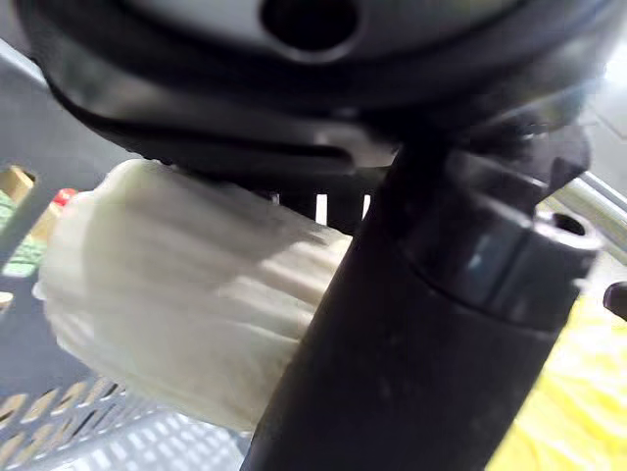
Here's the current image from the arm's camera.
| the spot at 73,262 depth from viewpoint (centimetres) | 6.9 |
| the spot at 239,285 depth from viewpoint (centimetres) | 7.0 |
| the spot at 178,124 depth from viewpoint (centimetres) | 5.5 |
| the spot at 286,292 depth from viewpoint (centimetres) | 7.2 |
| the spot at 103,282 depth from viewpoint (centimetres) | 6.9 |
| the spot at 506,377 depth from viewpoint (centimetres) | 4.9 |
